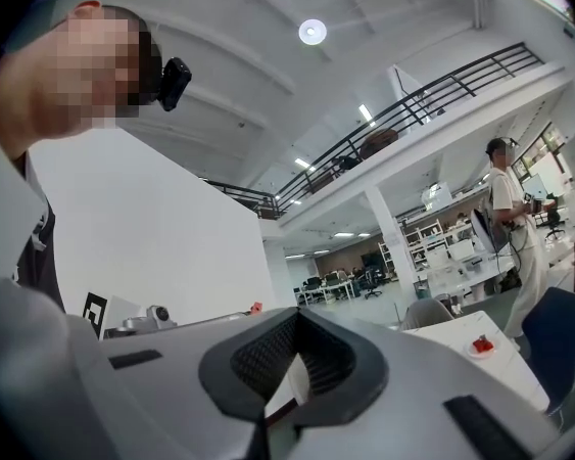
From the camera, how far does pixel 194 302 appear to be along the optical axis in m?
0.881

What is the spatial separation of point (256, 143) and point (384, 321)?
602.5 centimetres

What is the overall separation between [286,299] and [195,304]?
3950 millimetres

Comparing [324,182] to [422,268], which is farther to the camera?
[324,182]

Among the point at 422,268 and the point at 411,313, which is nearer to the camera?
the point at 411,313

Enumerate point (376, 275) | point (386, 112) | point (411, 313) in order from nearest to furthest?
point (411, 313)
point (386, 112)
point (376, 275)

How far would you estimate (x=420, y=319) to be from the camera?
80.4 cm

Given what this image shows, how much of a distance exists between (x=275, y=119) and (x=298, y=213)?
10.121 ft

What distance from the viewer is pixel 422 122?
1.749 meters

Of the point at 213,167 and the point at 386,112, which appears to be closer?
the point at 386,112

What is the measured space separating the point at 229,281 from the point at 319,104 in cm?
443.5

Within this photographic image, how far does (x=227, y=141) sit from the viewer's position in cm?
461.0

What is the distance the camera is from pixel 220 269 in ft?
3.714

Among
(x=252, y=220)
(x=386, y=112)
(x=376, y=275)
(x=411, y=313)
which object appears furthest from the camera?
(x=376, y=275)

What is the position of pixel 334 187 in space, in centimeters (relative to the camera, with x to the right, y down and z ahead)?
(88.1, -81.3, 279.2)

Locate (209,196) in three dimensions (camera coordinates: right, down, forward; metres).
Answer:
(-0.735, -0.314, 1.386)

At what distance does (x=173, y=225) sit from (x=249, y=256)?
2.258ft

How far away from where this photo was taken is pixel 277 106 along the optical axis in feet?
12.391

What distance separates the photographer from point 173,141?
3988mm

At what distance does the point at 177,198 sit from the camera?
1.115m

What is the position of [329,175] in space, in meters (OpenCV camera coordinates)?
(0.939, -1.257, 3.339)

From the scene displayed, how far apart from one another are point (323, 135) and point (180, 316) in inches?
233.07

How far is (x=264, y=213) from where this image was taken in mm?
4279
